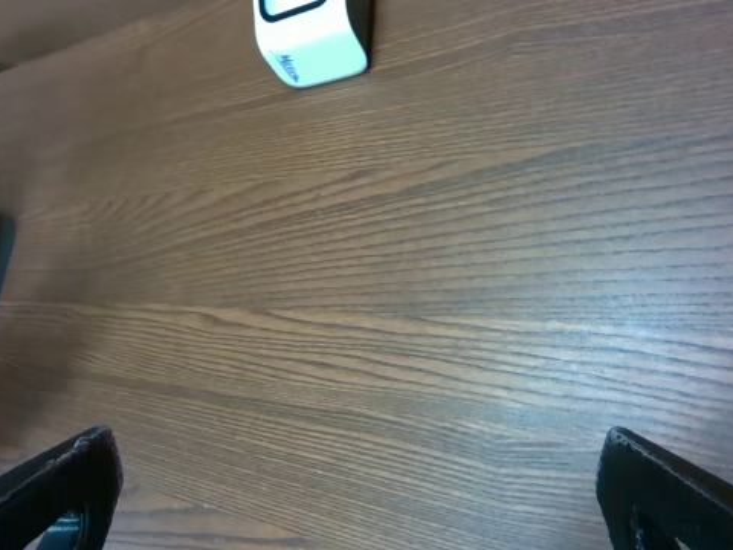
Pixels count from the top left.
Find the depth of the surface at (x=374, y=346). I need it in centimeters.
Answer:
36.6 cm
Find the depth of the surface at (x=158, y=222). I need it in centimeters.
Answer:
51.3 cm
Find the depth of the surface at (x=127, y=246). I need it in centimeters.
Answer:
52.6 cm
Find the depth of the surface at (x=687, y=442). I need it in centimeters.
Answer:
26.8 cm
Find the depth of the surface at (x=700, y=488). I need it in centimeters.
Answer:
7.0 cm
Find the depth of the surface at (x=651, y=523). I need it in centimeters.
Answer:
8.1 cm
